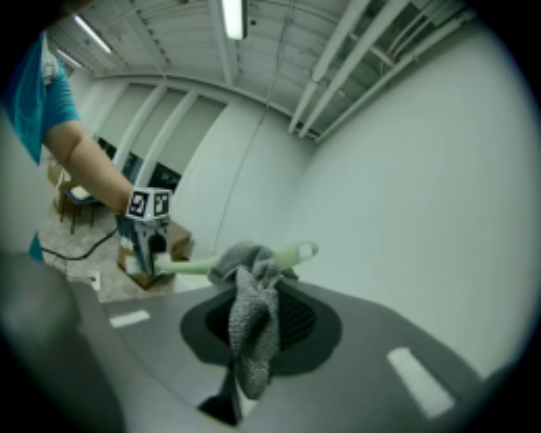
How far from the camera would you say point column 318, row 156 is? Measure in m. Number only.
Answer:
1.43
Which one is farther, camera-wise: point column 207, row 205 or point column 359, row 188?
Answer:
point column 207, row 205
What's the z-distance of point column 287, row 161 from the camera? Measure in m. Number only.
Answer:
1.76
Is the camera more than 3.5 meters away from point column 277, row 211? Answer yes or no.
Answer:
No.
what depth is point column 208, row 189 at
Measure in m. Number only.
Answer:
1.69
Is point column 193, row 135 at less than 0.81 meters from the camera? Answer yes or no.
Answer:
No.
